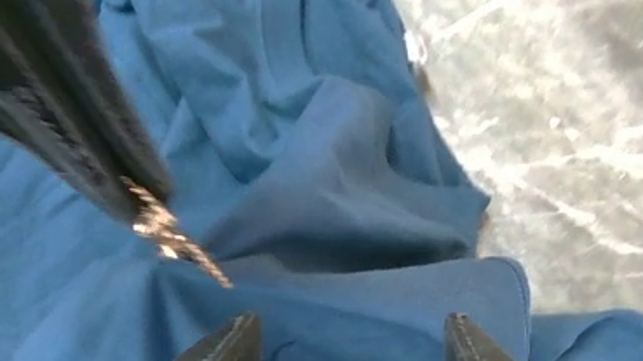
[request] Quick sanity check: is the blue cloth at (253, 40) closer than 5 inches to the end effector tips?
A: No
B: Yes
[reply] A: No
